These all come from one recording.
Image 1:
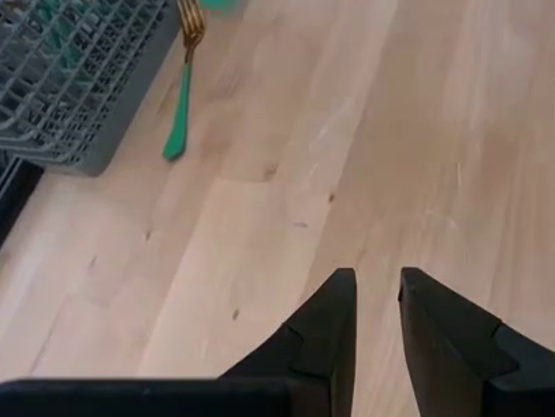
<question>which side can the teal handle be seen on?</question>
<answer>left</answer>
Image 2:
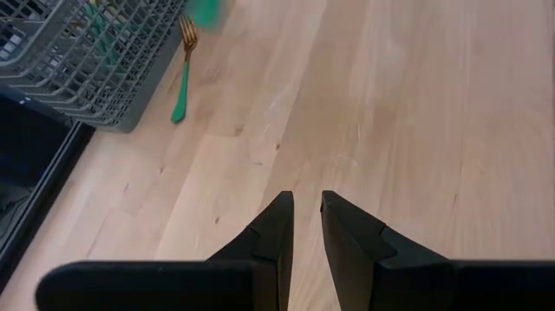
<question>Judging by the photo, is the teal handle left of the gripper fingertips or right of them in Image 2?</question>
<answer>left</answer>
